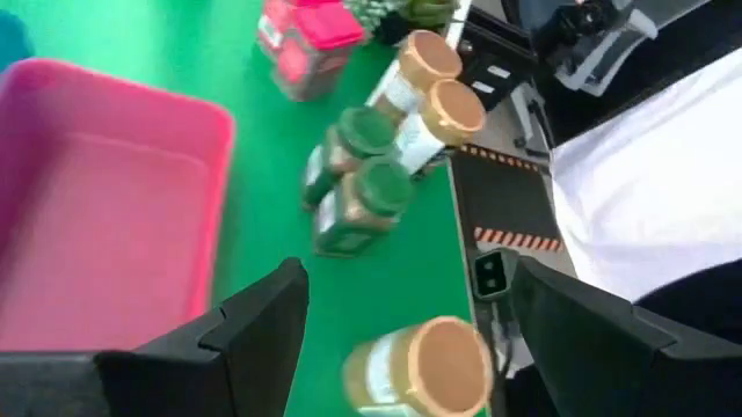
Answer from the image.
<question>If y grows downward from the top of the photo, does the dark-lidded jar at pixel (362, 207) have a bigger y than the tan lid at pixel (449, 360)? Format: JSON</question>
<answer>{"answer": "no"}</answer>
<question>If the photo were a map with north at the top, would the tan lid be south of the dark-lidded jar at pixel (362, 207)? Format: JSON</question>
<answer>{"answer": "yes"}</answer>
